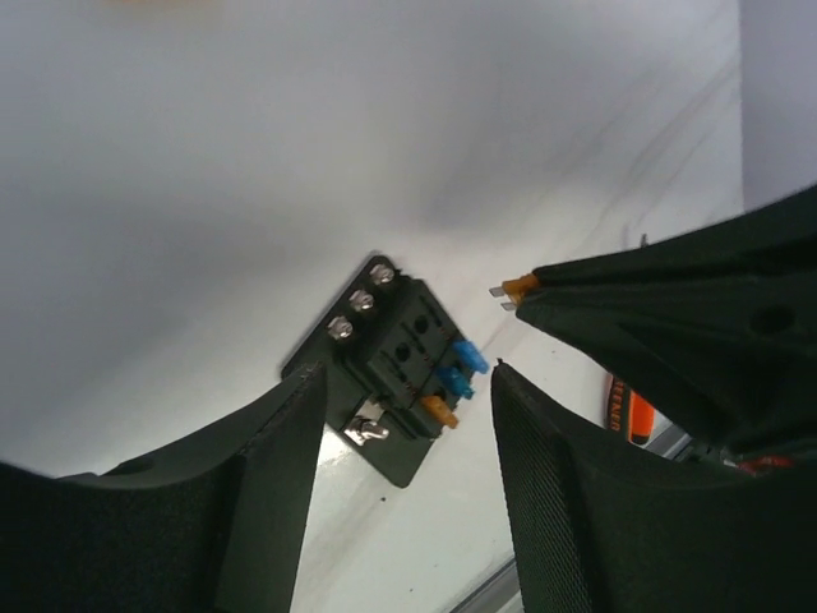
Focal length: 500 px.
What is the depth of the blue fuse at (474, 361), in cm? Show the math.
Physical size ≈ 1.9 cm
Opposite edges: (459, 341), (483, 373)
Size in pixels = sqrt((483 - 459)^2 + (373 - 341)^2) = 40 px
Distance = focal length * physical size / size in pixels = 500 * 1.9 / 40 = 23.8 cm
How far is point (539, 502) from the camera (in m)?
0.094
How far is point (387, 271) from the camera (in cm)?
21.2
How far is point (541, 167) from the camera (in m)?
0.301
